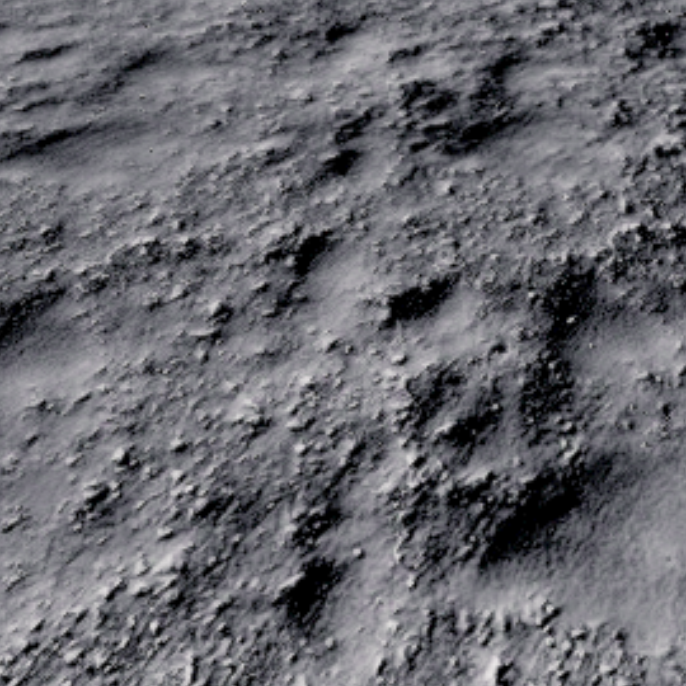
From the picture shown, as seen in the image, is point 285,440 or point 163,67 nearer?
point 285,440

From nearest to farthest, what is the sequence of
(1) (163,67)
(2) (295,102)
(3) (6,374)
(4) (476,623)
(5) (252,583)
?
(4) (476,623)
(5) (252,583)
(3) (6,374)
(2) (295,102)
(1) (163,67)

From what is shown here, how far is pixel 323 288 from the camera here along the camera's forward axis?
6.51 m

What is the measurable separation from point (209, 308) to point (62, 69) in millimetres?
4364

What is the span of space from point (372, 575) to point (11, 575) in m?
1.97

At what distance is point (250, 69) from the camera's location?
894 cm

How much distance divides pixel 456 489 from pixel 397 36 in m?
6.22

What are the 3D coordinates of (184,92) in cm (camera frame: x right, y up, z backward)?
(-168, 269, -866)

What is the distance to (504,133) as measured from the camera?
25.6 ft

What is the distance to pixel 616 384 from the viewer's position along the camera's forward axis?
18.5 ft

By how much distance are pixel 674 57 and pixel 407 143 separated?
3697 mm

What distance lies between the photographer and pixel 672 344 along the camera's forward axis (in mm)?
5819

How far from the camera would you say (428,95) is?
330 inches

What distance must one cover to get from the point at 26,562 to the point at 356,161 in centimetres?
419

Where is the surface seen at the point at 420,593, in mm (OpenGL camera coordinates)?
(460, -1311, -4813)

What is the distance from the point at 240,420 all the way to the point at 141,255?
6.41ft

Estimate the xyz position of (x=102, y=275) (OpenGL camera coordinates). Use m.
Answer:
(-1.85, 0.59, -6.79)

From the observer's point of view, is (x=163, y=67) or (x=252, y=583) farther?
(x=163, y=67)

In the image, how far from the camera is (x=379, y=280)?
652 cm

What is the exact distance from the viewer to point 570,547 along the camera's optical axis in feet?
16.0

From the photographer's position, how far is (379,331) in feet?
20.2

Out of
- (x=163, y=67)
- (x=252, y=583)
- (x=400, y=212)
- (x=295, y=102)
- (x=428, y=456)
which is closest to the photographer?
(x=252, y=583)

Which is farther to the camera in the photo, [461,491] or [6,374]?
[6,374]
